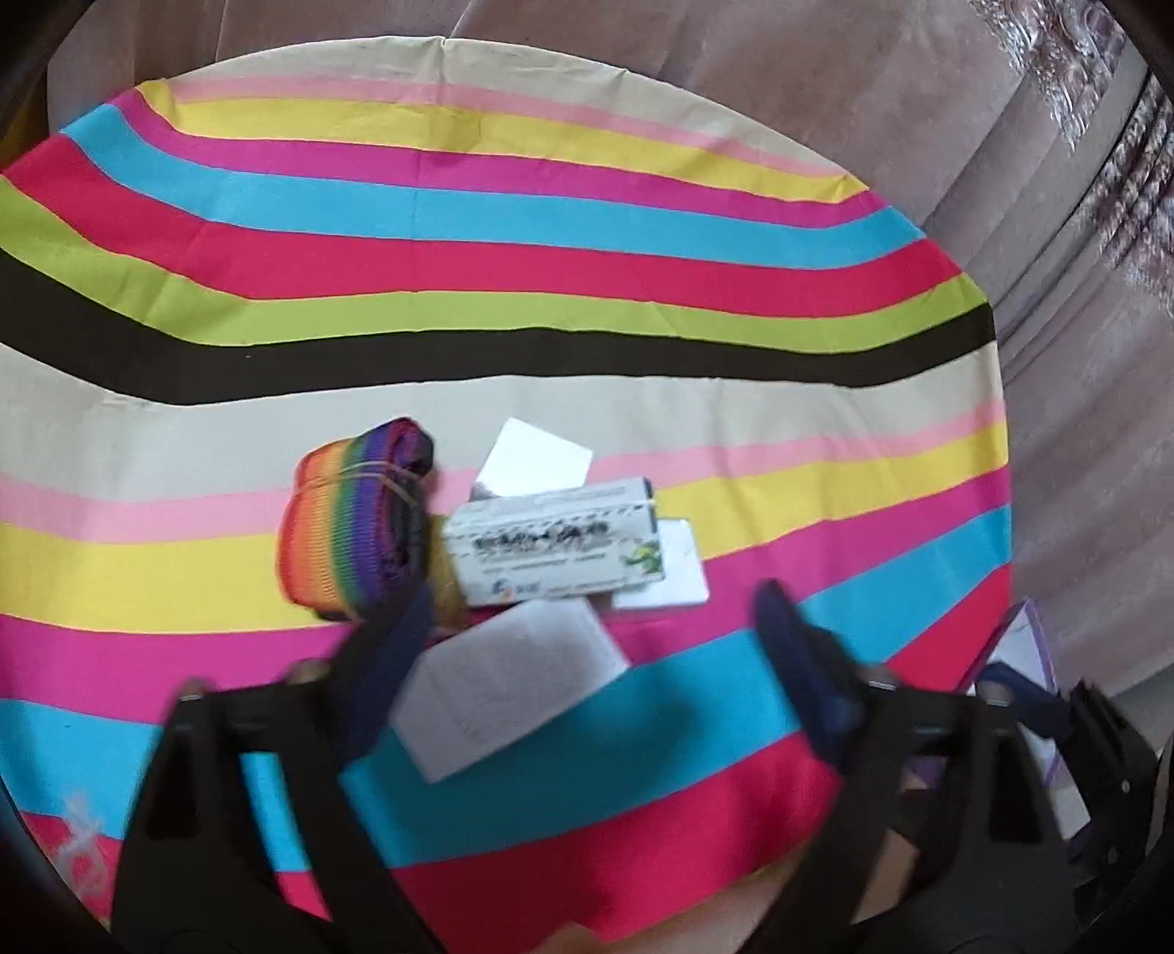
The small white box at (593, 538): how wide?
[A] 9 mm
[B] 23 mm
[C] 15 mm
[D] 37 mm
[D]
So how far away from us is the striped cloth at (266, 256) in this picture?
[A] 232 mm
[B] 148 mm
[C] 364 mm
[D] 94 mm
[A]
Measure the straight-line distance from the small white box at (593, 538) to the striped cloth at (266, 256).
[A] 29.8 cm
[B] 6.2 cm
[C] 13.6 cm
[A]
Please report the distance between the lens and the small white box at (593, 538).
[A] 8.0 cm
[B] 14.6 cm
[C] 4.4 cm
[B]
